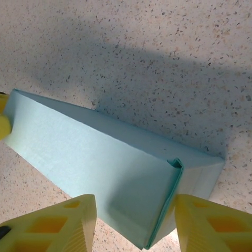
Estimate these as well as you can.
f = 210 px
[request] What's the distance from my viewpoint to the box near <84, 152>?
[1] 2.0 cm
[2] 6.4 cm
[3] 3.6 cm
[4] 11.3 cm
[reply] [4] 11.3 cm
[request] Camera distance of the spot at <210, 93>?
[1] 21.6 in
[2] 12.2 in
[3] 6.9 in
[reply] [3] 6.9 in
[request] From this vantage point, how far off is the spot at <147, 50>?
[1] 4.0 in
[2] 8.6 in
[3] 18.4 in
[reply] [2] 8.6 in
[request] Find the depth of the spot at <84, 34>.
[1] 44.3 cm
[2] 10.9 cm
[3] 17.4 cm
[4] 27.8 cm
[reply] [4] 27.8 cm
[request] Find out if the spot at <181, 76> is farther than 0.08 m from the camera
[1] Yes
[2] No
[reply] [1] Yes
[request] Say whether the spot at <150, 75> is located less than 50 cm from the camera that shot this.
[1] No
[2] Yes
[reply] [2] Yes
